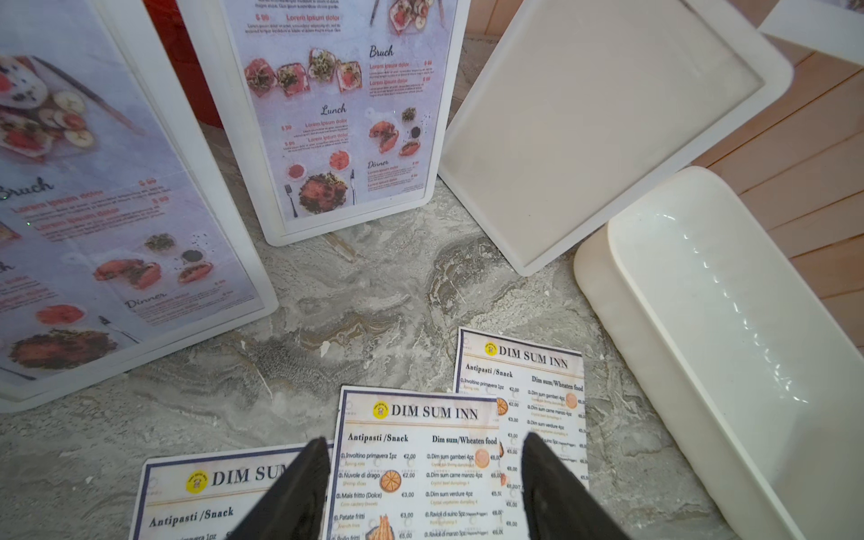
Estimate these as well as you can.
Query: Work out how far the gripper fingertips are from the menu holder near (331, 79). I need it in meters. A rough figure will do. Just the number.
Result: 0.20
